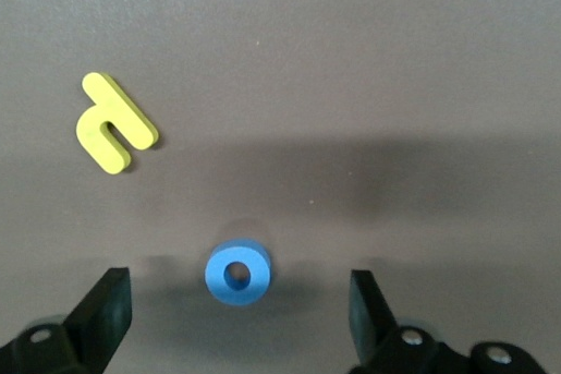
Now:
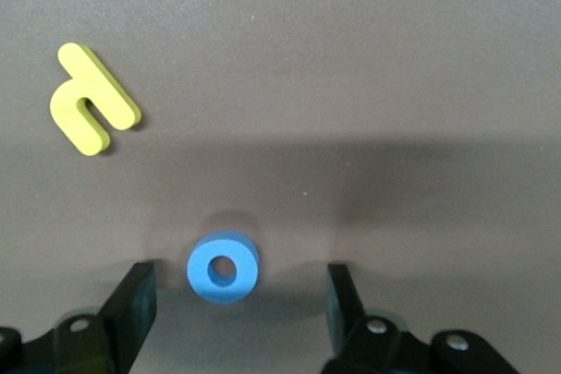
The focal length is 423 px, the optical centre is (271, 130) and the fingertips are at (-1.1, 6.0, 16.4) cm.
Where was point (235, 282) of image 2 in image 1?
[250, 285]
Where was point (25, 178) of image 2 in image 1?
[54, 195]
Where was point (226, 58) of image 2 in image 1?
[234, 80]
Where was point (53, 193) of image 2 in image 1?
[80, 208]
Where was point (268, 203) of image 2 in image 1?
[277, 211]
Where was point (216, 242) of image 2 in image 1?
[230, 249]
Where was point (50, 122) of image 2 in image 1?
[76, 144]
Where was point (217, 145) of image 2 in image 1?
[229, 160]
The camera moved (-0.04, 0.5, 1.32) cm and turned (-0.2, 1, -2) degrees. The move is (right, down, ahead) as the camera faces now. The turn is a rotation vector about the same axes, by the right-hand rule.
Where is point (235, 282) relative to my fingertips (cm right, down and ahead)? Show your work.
Same point in image 1: (250, 285)
Lens distortion: small
With the camera's turn undone = (250, 285) rotated by (0.2, -1, 2) degrees = (237, 283)
Parallax in x = 237 - 235 = 2 px, too small to triangulate
Estimated depth ≈ 14.8 cm
Right of the camera = (x - centre x) * depth / focal length = (235 - 271) * 14.8 / 423 = -1.3 cm
Down from the camera = (y - centre y) * depth / focal length = (282 - 130) * 14.8 / 423 = 5.3 cm
From the fingertips = (right, down, depth) - fingertips = (-1.3, 5.3, 14.8) - (-1.1, 6.0, 16.4) = (-0.2, -0.7, -1.6) cm
Between the fingers? yes
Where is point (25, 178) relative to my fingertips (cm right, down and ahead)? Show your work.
Same point in image 1: (54, 195)
Lens distortion: small
With the camera's turn undone = (54, 195) rotated by (0.2, -1, 2) degrees = (43, 186)
Parallax in x = 43 - 25 = 18 px
Pixels from centre = 43 - 271 = -228 px
Depth = (focal length * move right - pixels from centre * move ahead) / parallax = (423 * (-0.04) - (-228) * 1.32) / 18 = (-16.92 - (-300.96)) / 18 = 284.04 / 18 = 15.8 cm
Right of the camera = (x - centre x) * depth / focal length = (25 - 271) * 15.8 / 423 = -9.2 cm
Down from the camera = (y - centre y) * depth / focal length = (178 - 130) * 15.8 / 423 = 1.8 cm
From the fingertips = (right, down, depth) - fingertips = (-9.2, 1.8, 15.8) - (-1.1, 6.0, 16.4) = (-8.1, -4.2, -0.6) cm
Between the fingers? no
